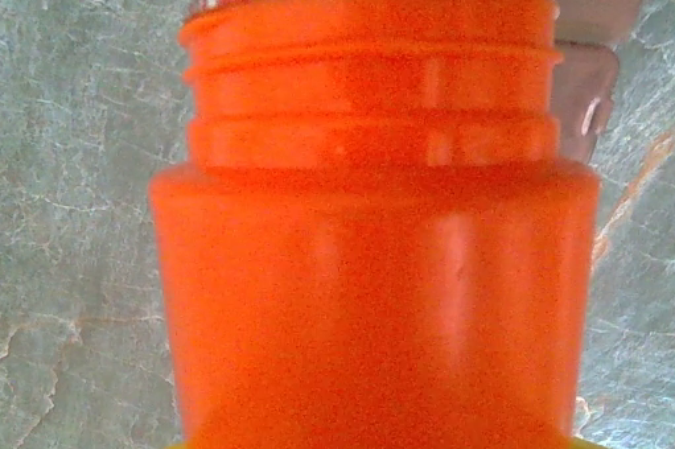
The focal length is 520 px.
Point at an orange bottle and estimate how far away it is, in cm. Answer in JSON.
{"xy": [374, 293], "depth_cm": 5.0}
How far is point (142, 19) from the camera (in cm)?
12.4
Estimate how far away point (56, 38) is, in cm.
12.8
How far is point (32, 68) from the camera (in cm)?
13.2
